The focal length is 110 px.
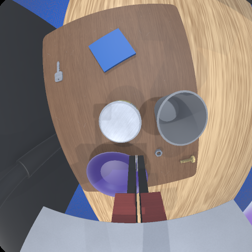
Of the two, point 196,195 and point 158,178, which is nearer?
point 158,178

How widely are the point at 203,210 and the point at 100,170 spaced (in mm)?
523

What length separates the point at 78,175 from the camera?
1.030 feet

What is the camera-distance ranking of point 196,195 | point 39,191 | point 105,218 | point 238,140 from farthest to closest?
point 39,191 > point 105,218 > point 196,195 > point 238,140

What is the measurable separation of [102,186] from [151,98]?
27.4cm

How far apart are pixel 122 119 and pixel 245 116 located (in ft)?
1.258

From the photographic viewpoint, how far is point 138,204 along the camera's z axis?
0.337 metres

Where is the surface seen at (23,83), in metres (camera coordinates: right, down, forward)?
(-0.517, -0.204, 0.389)

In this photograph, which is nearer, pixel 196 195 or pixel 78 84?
pixel 78 84

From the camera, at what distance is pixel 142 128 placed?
25.6 centimetres

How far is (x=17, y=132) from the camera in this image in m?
0.370

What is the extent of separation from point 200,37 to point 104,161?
0.400 meters

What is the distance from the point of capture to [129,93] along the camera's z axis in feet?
0.775

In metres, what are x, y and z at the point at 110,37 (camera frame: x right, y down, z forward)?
(-0.040, -0.188, 0.194)

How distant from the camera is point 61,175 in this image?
685 mm

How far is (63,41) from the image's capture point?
0.676 ft

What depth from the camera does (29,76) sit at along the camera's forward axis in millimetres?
414
